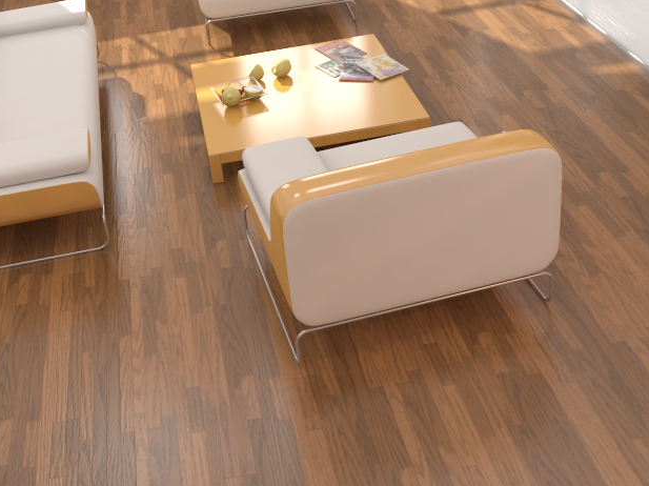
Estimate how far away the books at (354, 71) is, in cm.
464.7
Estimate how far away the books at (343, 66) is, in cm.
473.2
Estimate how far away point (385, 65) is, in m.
4.63
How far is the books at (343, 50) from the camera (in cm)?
488.1
